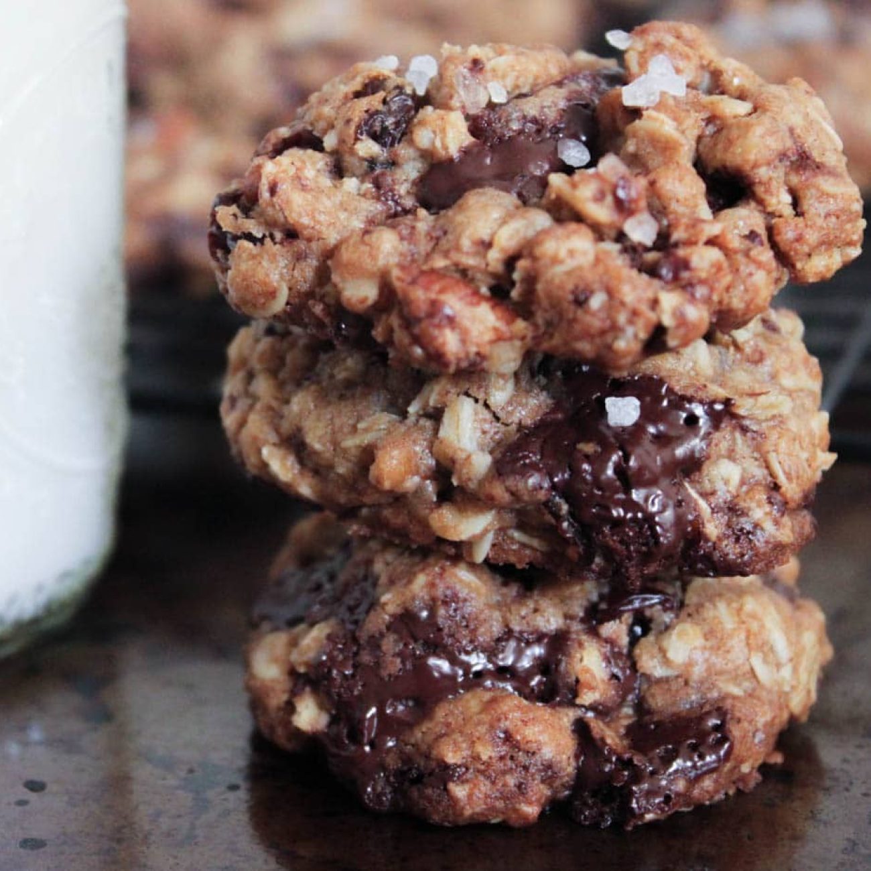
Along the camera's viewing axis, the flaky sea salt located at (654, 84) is 23.1 centimetres out.
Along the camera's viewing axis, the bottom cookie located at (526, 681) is 24.0 centimetres out.
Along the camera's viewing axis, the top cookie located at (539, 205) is 22.5 centimetres out.
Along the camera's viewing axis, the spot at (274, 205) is 23.1 centimetres out.
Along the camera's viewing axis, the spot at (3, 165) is 26.3 centimetres out.
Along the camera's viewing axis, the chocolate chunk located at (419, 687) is 24.0 centimetres out.
